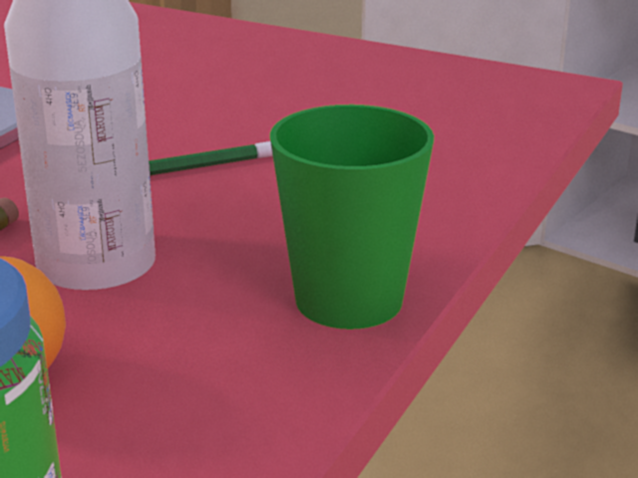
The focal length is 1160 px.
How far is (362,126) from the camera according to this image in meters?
0.574

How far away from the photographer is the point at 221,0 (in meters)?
2.706

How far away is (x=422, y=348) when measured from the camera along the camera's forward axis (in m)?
0.550

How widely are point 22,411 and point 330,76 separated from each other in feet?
1.890

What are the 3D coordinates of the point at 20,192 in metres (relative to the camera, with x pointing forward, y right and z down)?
(0.690, -0.178, -0.028)

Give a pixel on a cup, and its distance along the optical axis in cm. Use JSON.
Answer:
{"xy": [350, 208], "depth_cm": 51.8}

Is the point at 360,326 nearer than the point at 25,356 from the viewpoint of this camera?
No

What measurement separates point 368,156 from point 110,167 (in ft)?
0.418

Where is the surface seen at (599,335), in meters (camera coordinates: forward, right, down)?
(1.700, 0.412, 0.141)

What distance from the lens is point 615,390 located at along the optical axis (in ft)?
5.176

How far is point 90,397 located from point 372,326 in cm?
13.9

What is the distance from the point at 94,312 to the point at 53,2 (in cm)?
15.1

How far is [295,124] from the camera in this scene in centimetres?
56.1

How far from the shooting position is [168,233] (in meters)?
0.645

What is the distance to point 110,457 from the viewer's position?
0.473 metres

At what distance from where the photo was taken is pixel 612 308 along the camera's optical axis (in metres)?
1.767

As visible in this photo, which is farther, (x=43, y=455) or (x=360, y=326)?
(x=360, y=326)
